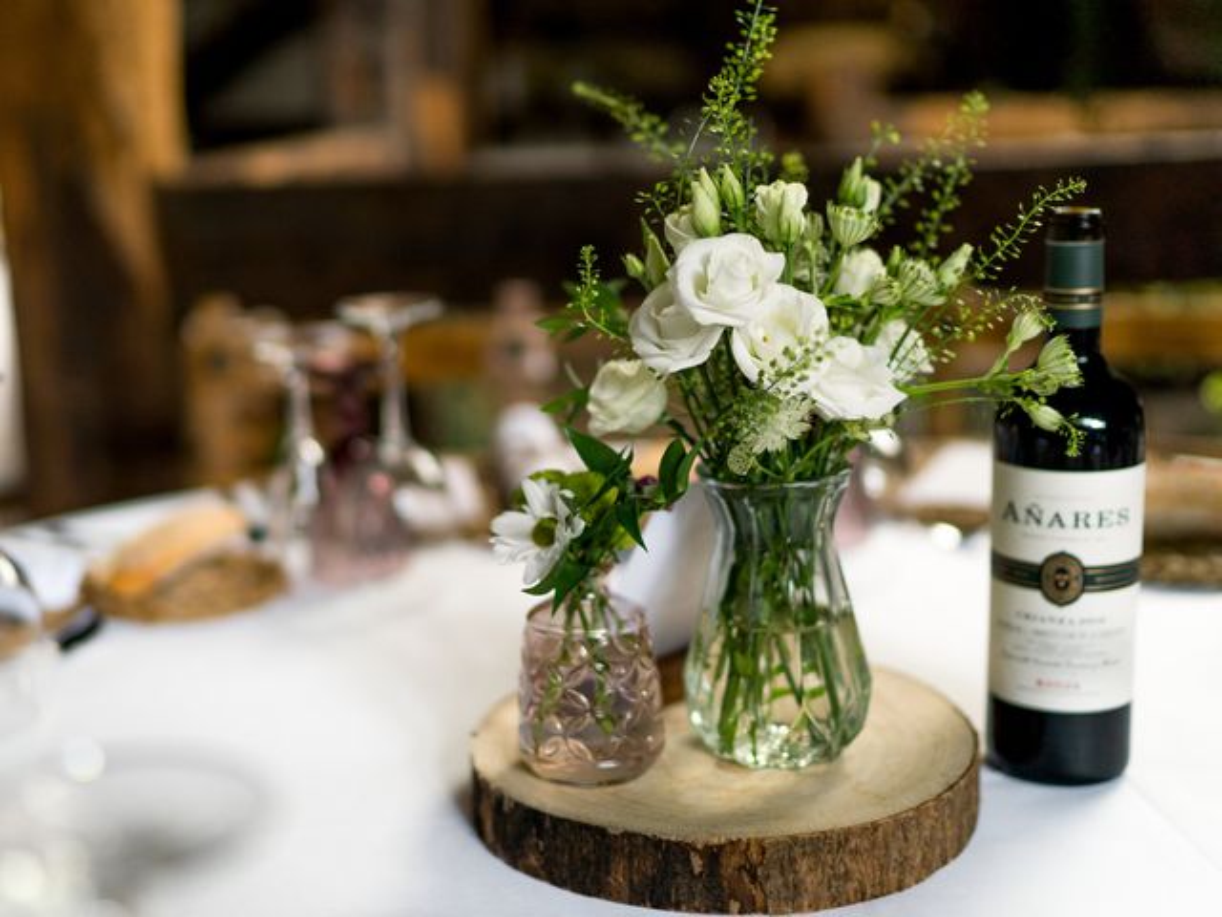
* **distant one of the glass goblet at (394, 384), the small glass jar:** glass goblet
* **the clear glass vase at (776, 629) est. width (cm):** 8.4
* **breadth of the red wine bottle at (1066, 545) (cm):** 7.6
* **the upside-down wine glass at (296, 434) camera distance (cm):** 165.5
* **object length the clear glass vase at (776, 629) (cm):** 14.9
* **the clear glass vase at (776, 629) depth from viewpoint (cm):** 116.1
